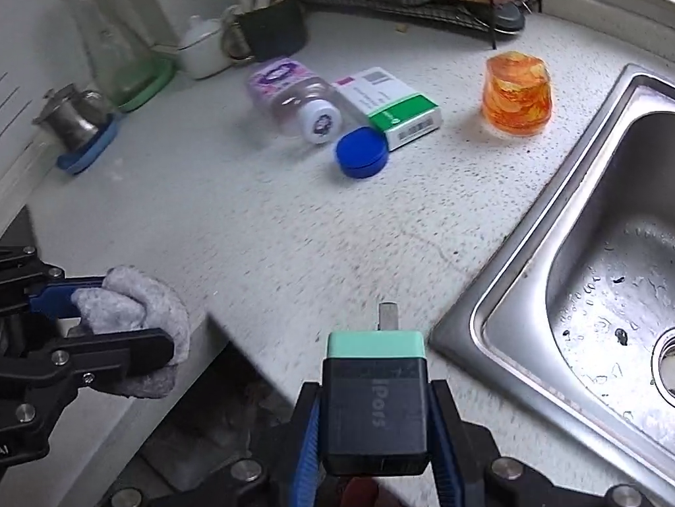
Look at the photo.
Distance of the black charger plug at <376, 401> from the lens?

10 cm

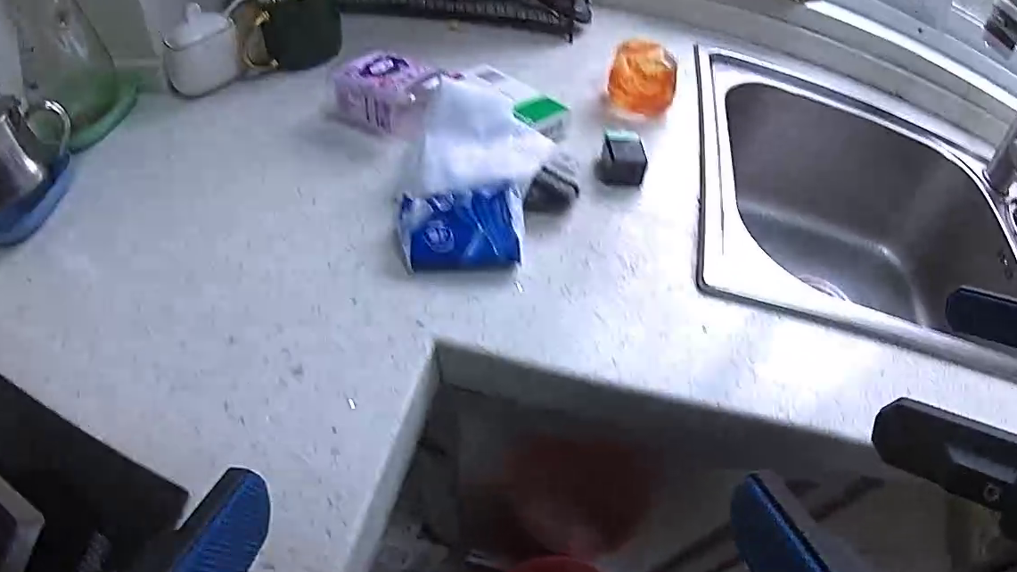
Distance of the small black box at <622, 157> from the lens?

39 cm

